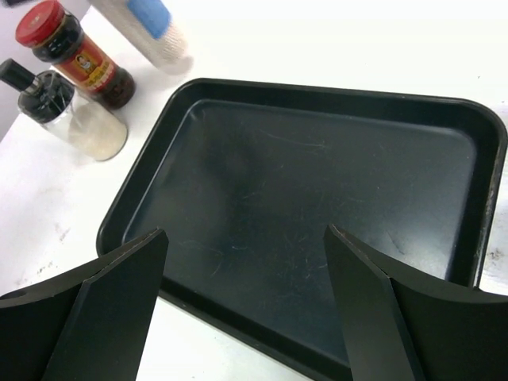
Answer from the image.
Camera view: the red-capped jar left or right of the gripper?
left
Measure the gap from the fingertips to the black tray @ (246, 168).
about 18.5 cm
